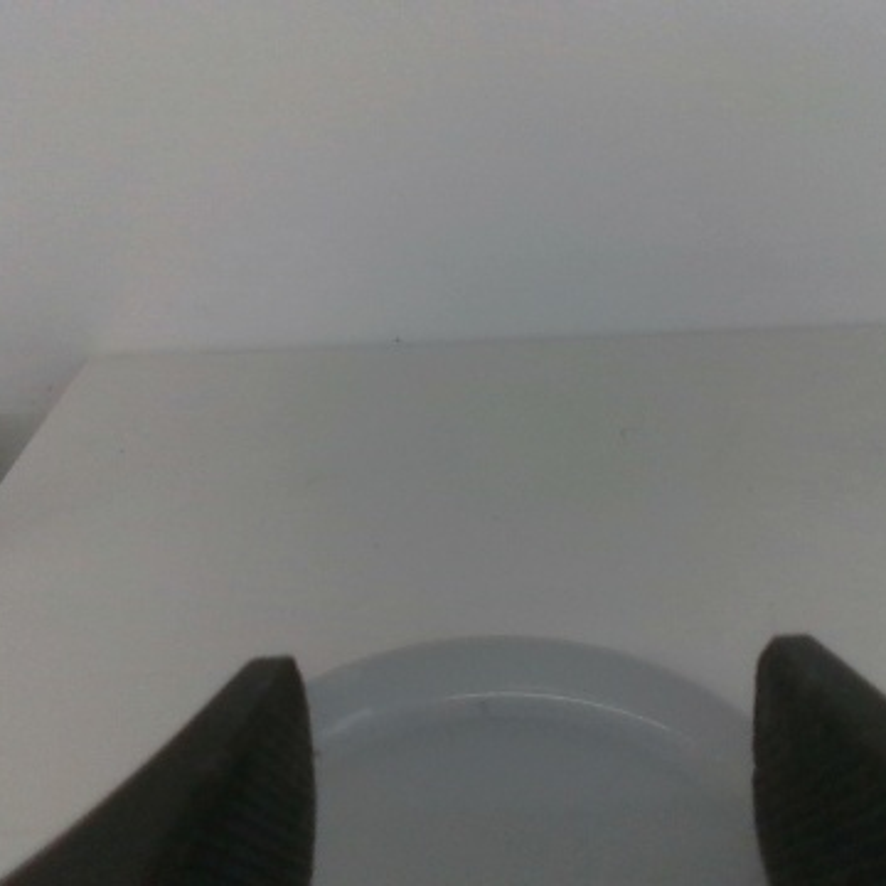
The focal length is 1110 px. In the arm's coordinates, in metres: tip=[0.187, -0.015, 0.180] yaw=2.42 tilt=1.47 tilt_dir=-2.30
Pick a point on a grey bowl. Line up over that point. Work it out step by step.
Grey bowl: pixel (505, 737)
Spot straight below the gripper: below the picture
Error right in the picture ~ 0.000 m
Error up in the picture ~ 0.184 m
Picture right, in the arm's axes = (cos(yaw), sin(yaw)) = (cos(2.42), sin(2.42)) = (-0.751, 0.661)
Picture up, in the arm's axes = (-sin(yaw), cos(yaw)) = (-0.661, -0.751)
Move = error right * picture right + error up * picture up = 0.000 * (-0.751, 0.661) + 0.184 * (-0.661, -0.751) = (-0.122, -0.138) m
Goal = tip + move = (0.187, -0.015) + (-0.122, -0.138) = (0.065, -0.153) m
Length of the move = sqrt((-0.122)**2 + (-0.138)**2) = 0.184 m
Lined up already (within 0.02 m)? 0.184 >= 0.02, so no
